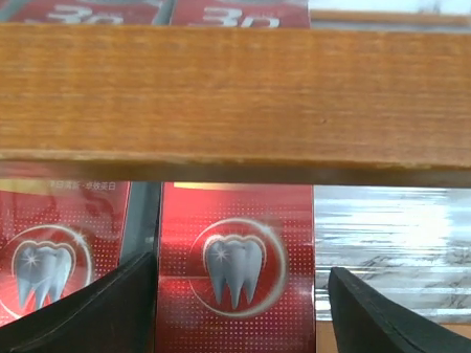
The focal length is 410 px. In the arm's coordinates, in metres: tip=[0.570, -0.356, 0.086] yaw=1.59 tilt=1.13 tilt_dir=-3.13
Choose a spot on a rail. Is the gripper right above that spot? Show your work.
Rail: at (253, 100)
Where the gripper would land: (238, 276)
Offset right in the image: about 0.005 m
Offset up in the image: about 0.009 m
Image right, in the arm's axes = (cos(yaw), sin(yaw)) = (cos(1.59), sin(1.59)) = (-0.019, 1.000)
Image up, in the arm's axes = (-sin(yaw), cos(yaw)) = (-1.000, -0.019)
Move = offset right * image right + offset up * image up = 0.005 * (-0.019, 1.000) + 0.009 * (-1.000, -0.019) = (-0.009, 0.005) m
Target = tip + move = (0.570, -0.356) + (-0.009, 0.005) = (0.561, -0.351) m
Length of the move = sqrt((-0.009)^2 + 0.005^2) = 0.010 m
Lined up (within 0.02 m)? 0.010 < 0.02, so yes
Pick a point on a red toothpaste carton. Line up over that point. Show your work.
Red toothpaste carton: at (236, 335)
Where the gripper would land: (238, 276)
Offset right in the image: about 0.001 m
Offset up in the image: about -0.021 m
Image right, in the arm's axes = (cos(yaw), sin(yaw)) = (cos(1.59), sin(1.59)) = (-0.019, 1.000)
Image up, in the arm's axes = (-sin(yaw), cos(yaw)) = (-1.000, -0.019)
Move = offset right * image right + offset up * image up = 0.001 * (-0.019, 1.000) + (-0.021) * (-1.000, -0.019) = (0.021, 0.001) m
Target = tip + move = (0.570, -0.356) + (0.021, 0.001) = (0.591, -0.355) m
Length of the move = sqrt(0.021^2 + 0.001^2) = 0.021 m
Lined up to begin with (within 0.02 m)? 0.021 >= 0.02, so no
